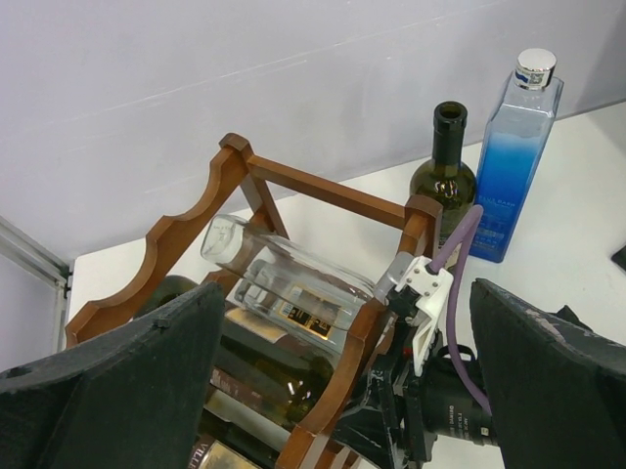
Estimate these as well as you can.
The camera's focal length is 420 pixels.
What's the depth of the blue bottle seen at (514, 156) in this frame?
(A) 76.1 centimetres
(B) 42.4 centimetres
B
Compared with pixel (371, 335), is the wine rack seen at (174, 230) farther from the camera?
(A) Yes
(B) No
A
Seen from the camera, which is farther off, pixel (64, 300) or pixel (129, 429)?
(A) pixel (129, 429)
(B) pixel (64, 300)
B
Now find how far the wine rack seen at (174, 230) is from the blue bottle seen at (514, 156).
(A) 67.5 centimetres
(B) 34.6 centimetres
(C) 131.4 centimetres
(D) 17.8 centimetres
B
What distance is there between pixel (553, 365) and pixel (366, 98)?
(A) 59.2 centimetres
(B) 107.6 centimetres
A
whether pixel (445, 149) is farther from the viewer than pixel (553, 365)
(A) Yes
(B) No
A
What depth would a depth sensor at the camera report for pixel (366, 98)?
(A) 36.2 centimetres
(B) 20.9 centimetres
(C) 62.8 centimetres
C
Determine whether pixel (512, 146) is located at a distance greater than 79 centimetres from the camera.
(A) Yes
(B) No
B
